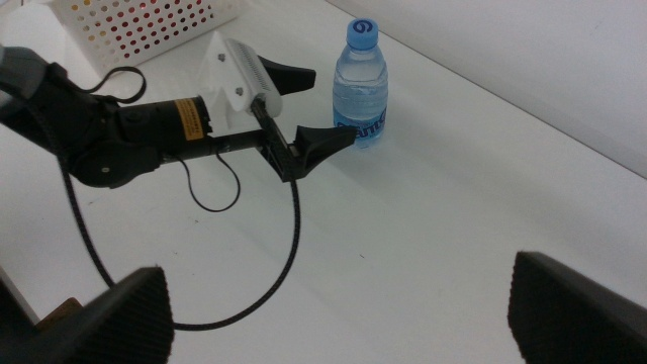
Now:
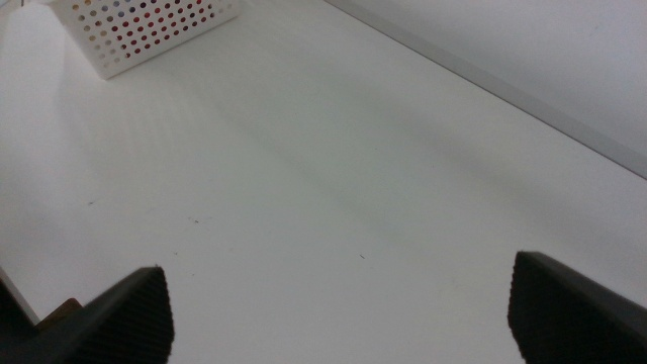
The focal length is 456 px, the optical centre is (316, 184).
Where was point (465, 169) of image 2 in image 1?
[465, 169]
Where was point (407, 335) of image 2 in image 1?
[408, 335]
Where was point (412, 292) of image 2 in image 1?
[413, 292]
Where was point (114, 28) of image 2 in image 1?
[114, 29]
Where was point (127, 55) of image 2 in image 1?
[127, 55]
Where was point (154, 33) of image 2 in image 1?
[153, 34]
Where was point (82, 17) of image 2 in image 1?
[81, 17]
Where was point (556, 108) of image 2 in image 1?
[556, 108]
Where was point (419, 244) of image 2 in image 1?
[419, 243]
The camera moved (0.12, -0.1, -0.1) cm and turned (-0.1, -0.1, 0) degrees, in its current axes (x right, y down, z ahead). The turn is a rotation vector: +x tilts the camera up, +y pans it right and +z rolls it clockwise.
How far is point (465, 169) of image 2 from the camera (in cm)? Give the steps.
Match in image 1: (465, 169)
Lens distortion: small
Without the rotation = (465, 169) rotated by (0.1, 0.1, 0) degrees = (466, 168)
Disparity in x = 466 - 465 = 1 px, too small to triangulate
Estimated depth: about 56.2 cm
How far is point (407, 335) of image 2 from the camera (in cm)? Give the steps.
Match in image 1: (408, 335)
Lens distortion: small
Without the rotation = (408, 335) rotated by (0.1, 0.1, 0) degrees = (409, 334)
Disparity in x = 409 - 407 = 2 px, too small to triangulate
Estimated depth: about 45.5 cm
